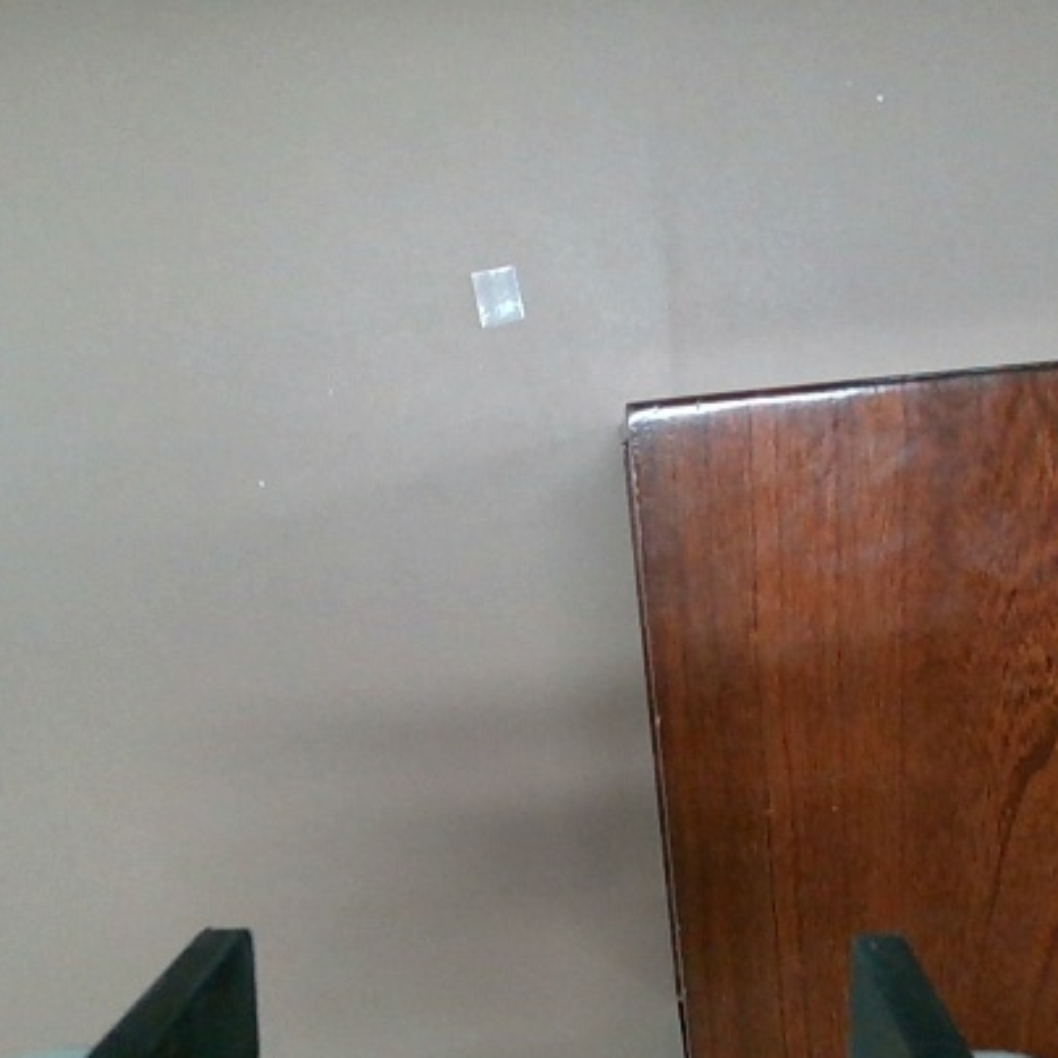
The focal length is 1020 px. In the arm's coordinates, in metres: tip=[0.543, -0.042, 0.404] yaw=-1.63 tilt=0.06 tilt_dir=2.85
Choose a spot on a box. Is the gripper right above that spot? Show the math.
Box: pixel (1012, 763)
Spot straight below the gripper: (592, 593)
Error right in the picture ~ 0.156 m
Error up in the picture ~ -0.034 m
Picture right, in the arm's axes = (cos(yaw), sin(yaw)) = (cos(-1.63), sin(-1.63)) = (-0.059, -0.998)
Picture up, in the arm's axes = (-sin(yaw), cos(yaw)) = (0.998, -0.059)
Move = error right * picture right + error up * picture up = 0.156 * (-0.059, -0.998) + (-0.034) * (0.998, -0.059) = (-0.043, -0.154) m
Goal = tip + move = (0.543, -0.042) + (-0.043, -0.154) = (0.500, -0.196) m
Length of the move = sqrt((-0.043)**2 + (-0.154)**2) = 0.160 m
Lined up (within 0.02 m)? 0.160 >= 0.02, so no
